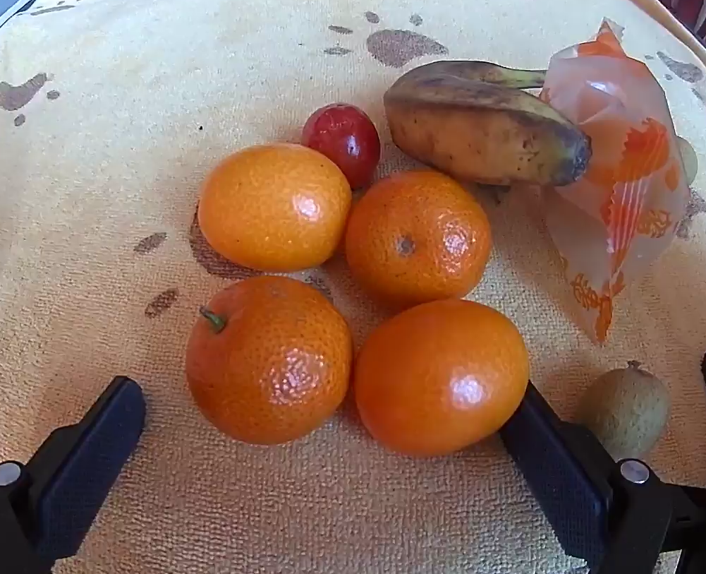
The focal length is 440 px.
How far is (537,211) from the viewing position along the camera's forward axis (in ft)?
0.48

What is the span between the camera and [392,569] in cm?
8.8

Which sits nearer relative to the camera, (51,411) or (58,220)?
(51,411)

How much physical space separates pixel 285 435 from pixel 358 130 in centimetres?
9.5

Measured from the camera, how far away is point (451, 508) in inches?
3.80

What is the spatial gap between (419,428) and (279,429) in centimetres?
2.9

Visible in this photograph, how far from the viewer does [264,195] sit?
108mm

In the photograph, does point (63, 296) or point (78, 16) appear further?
point (78, 16)

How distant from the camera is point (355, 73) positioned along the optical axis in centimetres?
18.8

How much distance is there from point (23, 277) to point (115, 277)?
0.136 feet

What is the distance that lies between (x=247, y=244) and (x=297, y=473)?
6.0 centimetres

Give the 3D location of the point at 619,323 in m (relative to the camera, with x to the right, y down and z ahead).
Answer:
(0.089, 0.013, 0.125)

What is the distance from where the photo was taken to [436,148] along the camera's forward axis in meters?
0.11

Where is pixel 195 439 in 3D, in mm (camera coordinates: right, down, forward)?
(-40, 40, 103)

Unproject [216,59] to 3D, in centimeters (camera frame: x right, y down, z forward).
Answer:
(-6.9, -11.7, 19.4)

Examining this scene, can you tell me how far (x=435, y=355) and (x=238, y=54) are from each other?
0.19 meters

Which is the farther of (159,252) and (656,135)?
(159,252)

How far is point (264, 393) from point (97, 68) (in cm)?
22.4

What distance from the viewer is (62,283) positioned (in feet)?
0.41

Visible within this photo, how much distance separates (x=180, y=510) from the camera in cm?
9.3

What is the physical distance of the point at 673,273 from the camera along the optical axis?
13.6 centimetres

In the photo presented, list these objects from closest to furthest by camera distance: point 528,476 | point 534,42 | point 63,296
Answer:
point 528,476
point 63,296
point 534,42

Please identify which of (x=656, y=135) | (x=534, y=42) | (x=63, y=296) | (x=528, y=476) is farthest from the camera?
(x=534, y=42)
